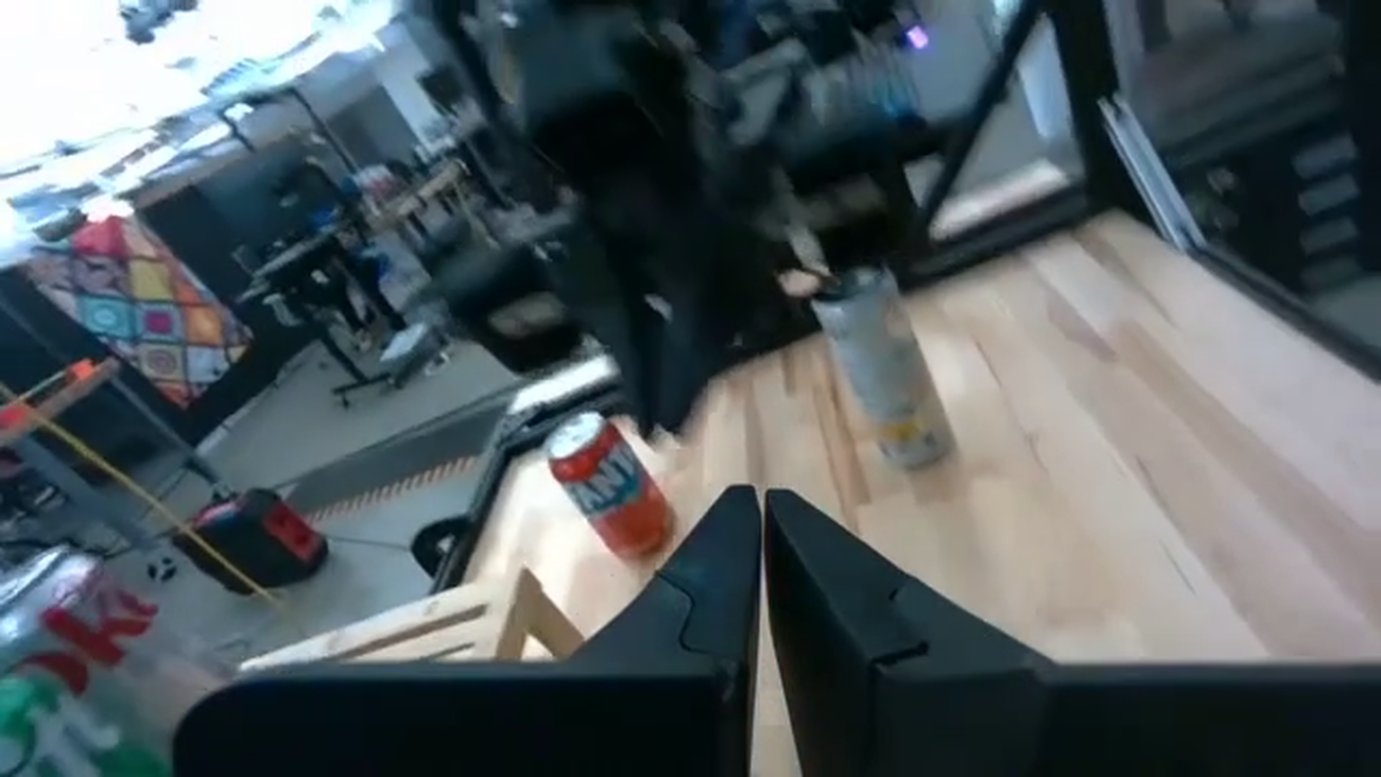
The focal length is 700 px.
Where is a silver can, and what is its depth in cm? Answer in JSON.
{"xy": [859, 314], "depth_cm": 46.6}
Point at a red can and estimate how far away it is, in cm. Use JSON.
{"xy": [600, 475], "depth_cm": 55.2}
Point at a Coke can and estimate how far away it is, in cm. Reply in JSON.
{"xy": [102, 676], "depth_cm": 32.4}
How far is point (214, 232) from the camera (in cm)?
414.7
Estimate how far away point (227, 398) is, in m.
4.626
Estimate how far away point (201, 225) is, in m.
4.125
